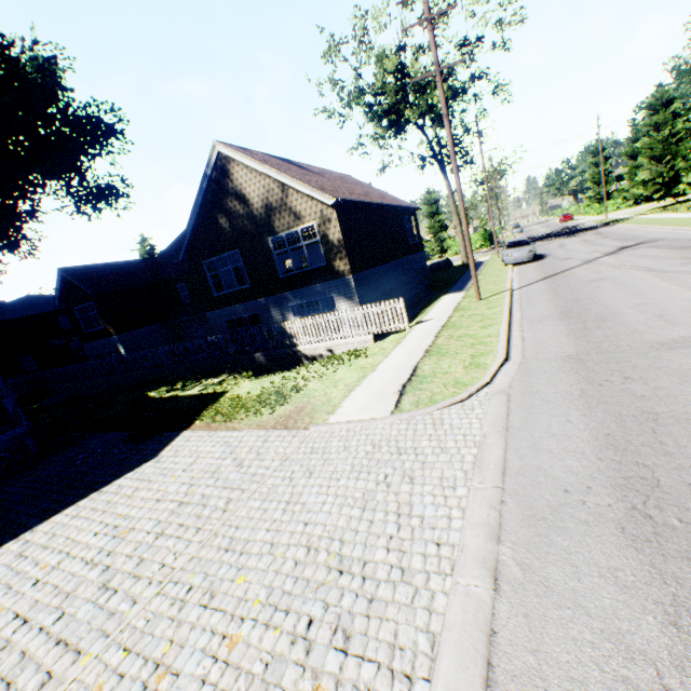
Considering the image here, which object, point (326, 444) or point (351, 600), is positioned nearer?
point (351, 600)

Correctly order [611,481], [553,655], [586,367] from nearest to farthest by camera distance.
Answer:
[553,655]
[611,481]
[586,367]

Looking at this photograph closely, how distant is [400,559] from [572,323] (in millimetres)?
8448

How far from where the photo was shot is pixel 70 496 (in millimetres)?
7137

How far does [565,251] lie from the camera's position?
958 inches

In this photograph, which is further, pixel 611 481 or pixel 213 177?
pixel 213 177

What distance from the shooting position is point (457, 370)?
7.89 m

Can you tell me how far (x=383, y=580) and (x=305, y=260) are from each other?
65358mm

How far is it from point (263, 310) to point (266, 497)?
1509cm

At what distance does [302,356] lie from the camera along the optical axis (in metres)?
16.0

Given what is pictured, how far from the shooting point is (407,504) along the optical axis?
427 cm

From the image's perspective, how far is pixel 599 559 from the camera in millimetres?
3020

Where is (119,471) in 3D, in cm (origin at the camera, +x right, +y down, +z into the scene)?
(-505, 281, 771)

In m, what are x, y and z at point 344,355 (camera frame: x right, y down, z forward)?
(-0.02, 0.36, 12.06)

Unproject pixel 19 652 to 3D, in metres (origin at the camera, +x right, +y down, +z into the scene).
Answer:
(-3.51, 3.31, 3.72)

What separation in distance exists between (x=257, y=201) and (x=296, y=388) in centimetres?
1162

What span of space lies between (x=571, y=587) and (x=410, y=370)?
6006mm

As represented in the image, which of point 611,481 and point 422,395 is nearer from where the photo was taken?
point 611,481

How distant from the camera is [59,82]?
2262 cm

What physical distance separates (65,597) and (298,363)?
1216 cm

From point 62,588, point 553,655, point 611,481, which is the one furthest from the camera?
point 62,588

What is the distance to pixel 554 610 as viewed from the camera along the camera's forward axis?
2.73 m

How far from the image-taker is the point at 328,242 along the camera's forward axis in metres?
16.4
